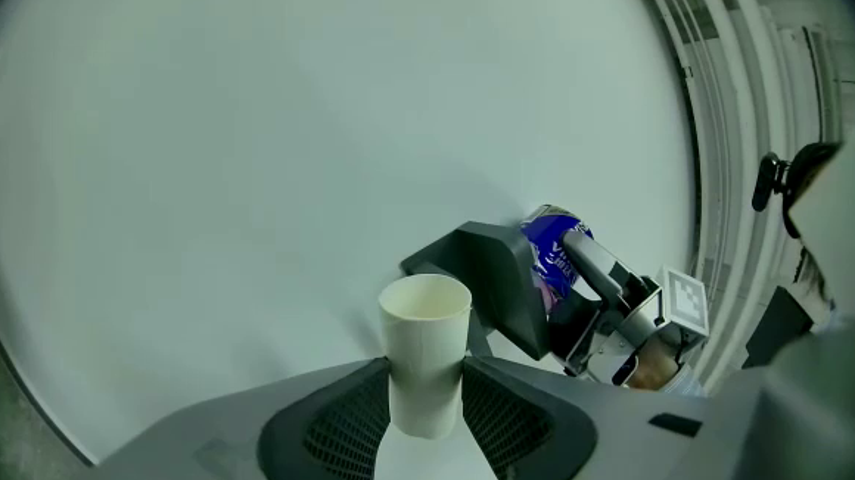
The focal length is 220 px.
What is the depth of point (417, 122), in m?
0.222
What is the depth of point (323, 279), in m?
0.221
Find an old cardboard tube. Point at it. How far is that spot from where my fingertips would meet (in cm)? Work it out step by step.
Where the fingertips would meet: pixel (435, 353), depth ≈ 11.0 cm
Old cardboard tube: pixel (423, 332), depth ≈ 8.5 cm
Ahead = object depth − fingertip depth = 8.5 − 11.0 = -2.5 cm
Right of the fingertips ≈ -0.7 cm
Down from the fingertips ≈ -2.2 cm
Straight-line distance = √(ahead² + right² + down²) = √((-2.5)² + (-0.7)² + (-2.2)²) = 3.4 cm
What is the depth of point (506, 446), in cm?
6.4
